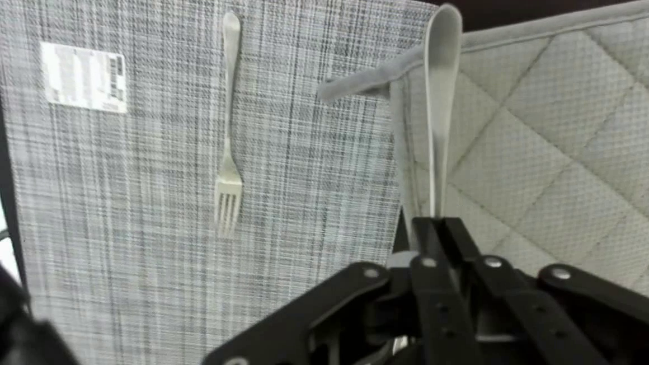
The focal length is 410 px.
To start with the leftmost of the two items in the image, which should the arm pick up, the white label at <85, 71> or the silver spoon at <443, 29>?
The white label
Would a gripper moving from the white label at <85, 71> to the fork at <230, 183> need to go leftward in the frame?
No
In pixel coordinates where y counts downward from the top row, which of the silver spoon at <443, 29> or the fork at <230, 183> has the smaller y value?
The silver spoon
